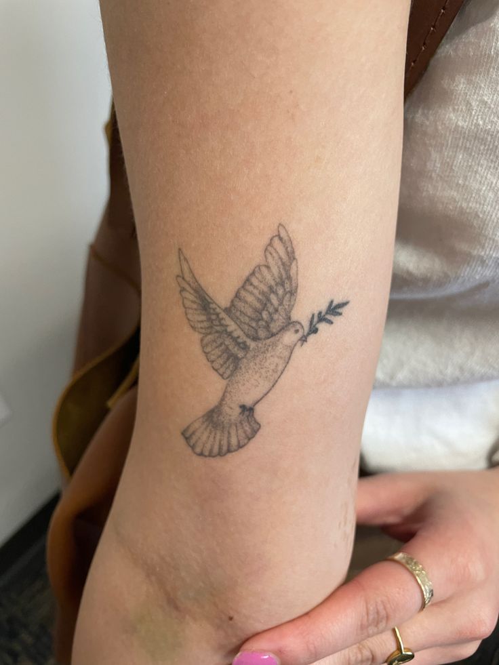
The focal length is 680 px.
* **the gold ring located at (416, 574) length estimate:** 0.021 m.
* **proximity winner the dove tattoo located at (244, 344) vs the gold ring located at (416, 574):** The dove tattoo.
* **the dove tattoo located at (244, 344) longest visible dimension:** 0.073 m.
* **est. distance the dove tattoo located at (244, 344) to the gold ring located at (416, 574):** 0.111 m.
